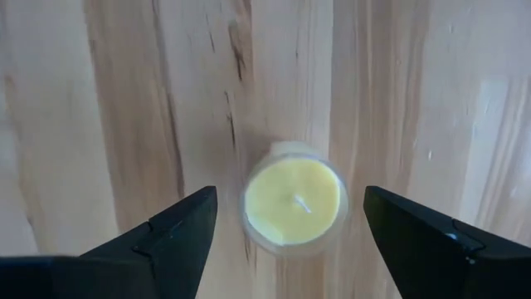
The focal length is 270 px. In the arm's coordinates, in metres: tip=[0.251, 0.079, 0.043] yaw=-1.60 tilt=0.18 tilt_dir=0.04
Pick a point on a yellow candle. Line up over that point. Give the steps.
Yellow candle: pixel (294, 198)
Spot straight below the gripper: (293, 182)
Error right in the image ≈ 0.001 m
Error up in the image ≈ -0.008 m
Image right, in the arm's axes = (cos(yaw), sin(yaw)) = (cos(-1.60), sin(-1.60)) = (-0.029, -1.000)
Image up, in the arm's axes = (-sin(yaw), cos(yaw)) = (1.000, -0.029)
Move = error right × image right + error up × image up = 0.001 × (-0.029, -1.000) + (-0.008) × (1.000, -0.029) = (-0.008, -0.001) m
New position = tip + move = (0.251, 0.079) + (-0.008, -0.001) = (0.243, 0.078) m
Length of the move = √((-0.008)² + (-0.001)²) = 0.008 m
Already lined up (within 0.02 m)? 0.008 < 0.02, so yes
